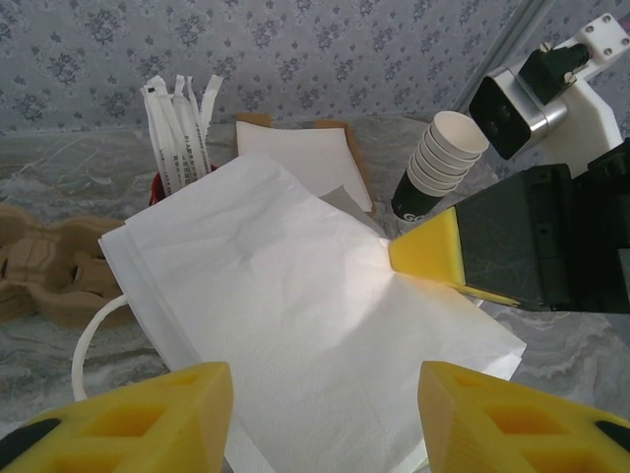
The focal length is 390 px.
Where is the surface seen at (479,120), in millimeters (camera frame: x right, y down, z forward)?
(94, -69, 227)

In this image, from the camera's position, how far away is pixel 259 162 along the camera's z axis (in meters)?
0.221

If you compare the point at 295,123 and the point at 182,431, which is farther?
the point at 295,123

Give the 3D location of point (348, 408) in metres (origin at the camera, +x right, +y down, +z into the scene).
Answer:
(0.011, 0.062, 0.140)

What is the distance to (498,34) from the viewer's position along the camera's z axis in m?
0.825

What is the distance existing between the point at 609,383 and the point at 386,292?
2.164 feet

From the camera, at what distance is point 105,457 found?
57mm

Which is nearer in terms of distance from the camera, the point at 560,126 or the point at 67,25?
the point at 560,126

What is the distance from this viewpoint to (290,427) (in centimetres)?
13.5

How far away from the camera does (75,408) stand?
0.067 m

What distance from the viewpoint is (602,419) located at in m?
0.063

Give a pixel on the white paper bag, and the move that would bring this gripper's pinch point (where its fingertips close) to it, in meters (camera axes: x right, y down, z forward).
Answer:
(296, 326), offset (-0.011, 0.001, 0.063)

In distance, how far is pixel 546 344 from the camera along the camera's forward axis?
24.77 inches

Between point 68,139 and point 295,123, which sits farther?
point 295,123

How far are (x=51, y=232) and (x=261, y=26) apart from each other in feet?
1.416

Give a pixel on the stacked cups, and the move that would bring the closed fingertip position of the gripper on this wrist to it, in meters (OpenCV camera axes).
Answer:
[438, 163], offset (0.173, -0.144, 0.474)

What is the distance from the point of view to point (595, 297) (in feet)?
0.509

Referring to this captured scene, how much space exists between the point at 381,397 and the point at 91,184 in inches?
22.53

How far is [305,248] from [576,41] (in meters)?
0.160
